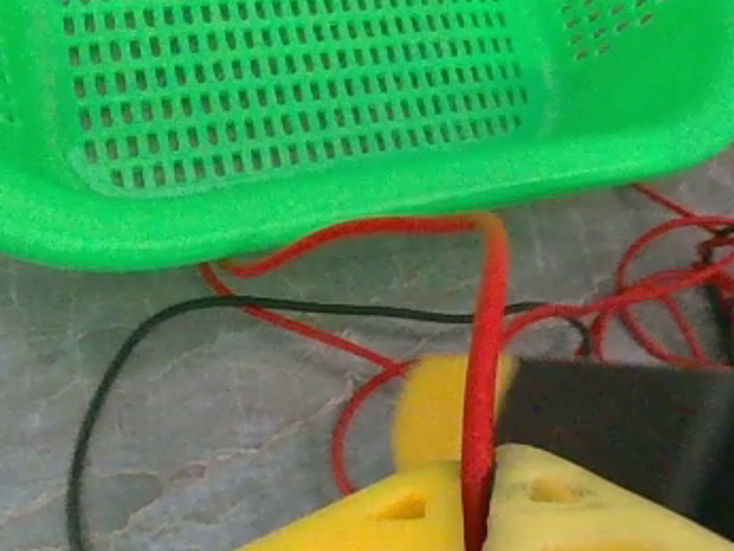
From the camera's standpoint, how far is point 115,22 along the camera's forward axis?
29.9cm

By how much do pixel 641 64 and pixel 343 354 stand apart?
5.85 inches

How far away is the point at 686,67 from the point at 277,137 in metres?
0.145

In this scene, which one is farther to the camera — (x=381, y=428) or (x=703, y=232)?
(x=703, y=232)

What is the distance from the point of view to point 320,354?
29.5 cm

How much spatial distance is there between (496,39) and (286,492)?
0.627ft

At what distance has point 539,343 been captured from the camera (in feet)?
1.034

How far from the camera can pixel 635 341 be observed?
32.5 centimetres

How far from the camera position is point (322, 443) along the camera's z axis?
11.37 inches

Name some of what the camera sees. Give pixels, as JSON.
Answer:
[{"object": "red cable", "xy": [486, 358]}]

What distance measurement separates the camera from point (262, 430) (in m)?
0.285

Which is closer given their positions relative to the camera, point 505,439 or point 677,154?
point 505,439

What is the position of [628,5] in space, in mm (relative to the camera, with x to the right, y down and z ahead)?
(98, -101, 297)

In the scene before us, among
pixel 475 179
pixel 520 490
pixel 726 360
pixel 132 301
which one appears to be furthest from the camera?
pixel 726 360

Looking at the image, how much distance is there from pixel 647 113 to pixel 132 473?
0.201 meters

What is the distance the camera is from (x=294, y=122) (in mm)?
307

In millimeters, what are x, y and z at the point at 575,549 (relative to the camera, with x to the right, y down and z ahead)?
(18, 23, 72)

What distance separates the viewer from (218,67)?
1.006 feet
